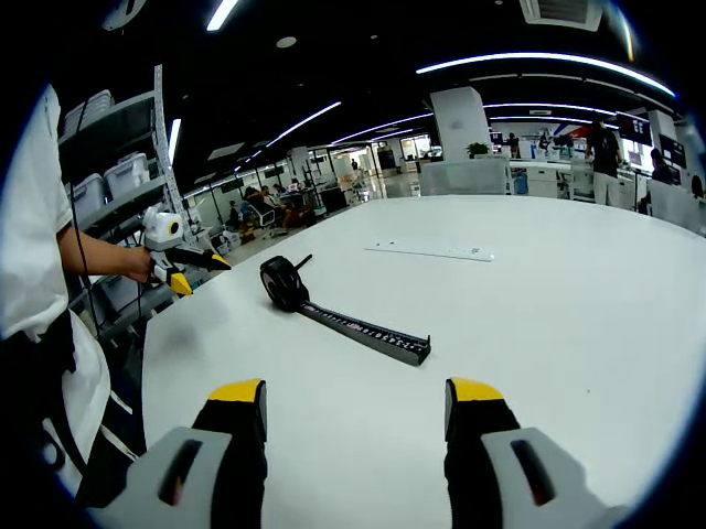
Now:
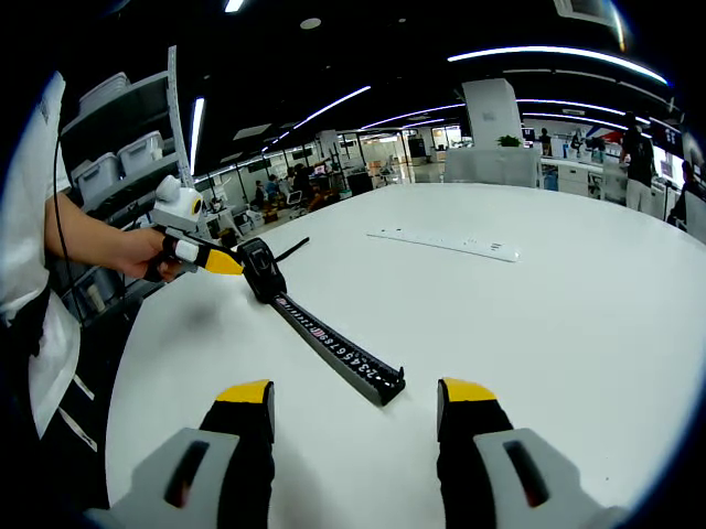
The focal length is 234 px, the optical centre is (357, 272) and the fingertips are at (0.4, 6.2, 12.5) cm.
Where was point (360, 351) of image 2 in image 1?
[392, 332]
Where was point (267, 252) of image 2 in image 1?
[292, 269]
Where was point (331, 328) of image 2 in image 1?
[363, 322]
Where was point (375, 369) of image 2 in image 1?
[408, 342]
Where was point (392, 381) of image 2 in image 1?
[423, 346]
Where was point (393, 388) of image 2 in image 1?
[424, 351]
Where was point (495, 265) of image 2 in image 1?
[477, 266]
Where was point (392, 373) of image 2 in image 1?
[421, 341]
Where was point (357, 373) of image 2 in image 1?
[397, 346]
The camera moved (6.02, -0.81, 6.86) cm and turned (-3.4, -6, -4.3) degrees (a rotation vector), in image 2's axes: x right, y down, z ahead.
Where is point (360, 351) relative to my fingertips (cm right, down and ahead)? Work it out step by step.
In image 1: (392, 332)
Lens distortion: small
With the camera's turn undone = (392, 332) rotated by (3.4, 6, 4.3) degrees = (413, 322)
Disparity in x = 413 - 360 = 53 px
Pixels from centre = 413 - 357 = 56 px
Depth = (focal length * move right - pixels from centre * move ahead) / disparity = (234 * 6.02 - 56 * 6.86) / 53 = (1408.68 - 384.16) / 53 = 1024.52 / 53 = 19.3 cm
Right of the camera ~ 0.3 cm
Down from the camera ~ 6.8 cm
From the fingertips = (right, down, depth) - fingertips = (0.3, 6.8, 19.3) - (0.4, 6.2, 12.5) = (-0.1, 0.6, 6.8) cm
Would closing now pinch that exact spot? no
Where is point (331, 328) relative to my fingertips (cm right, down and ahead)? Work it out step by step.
In image 1: (363, 322)
Lens distortion: small
With the camera's turn undone = (363, 322) rotated by (3.4, 6, 4.3) degrees = (384, 309)
Disparity in x = 384 - 331 = 53 px
Pixels from centre = 384 - 357 = 27 px
Depth = (focal length * move right - pixels from centre * move ahead) / disparity = (234 * 6.02 - 27 * 6.86) / 53 = (1408.68 - 185.22) / 53 = 1223.46 / 53 = 23.1 cm
Right of the camera ~ -2.6 cm
Down from the camera ~ 5.7 cm
From the fingertips = (right, down, depth) - fingertips = (-2.6, 5.7, 23.1) - (0.4, 6.2, 12.5) = (-3.0, -0.5, 10.6) cm
Would closing now pinch that exact spot? no
